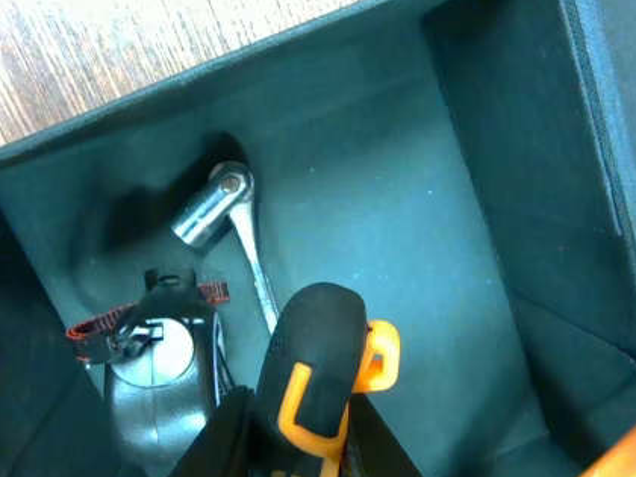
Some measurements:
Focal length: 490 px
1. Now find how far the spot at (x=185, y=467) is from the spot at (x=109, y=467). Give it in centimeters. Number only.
14.8
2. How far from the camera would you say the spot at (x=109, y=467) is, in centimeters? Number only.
18.4
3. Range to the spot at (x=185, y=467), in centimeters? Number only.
6.3
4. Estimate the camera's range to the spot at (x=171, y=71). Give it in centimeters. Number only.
18.0
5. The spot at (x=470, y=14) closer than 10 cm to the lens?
nope
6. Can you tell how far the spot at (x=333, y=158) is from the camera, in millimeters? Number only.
194
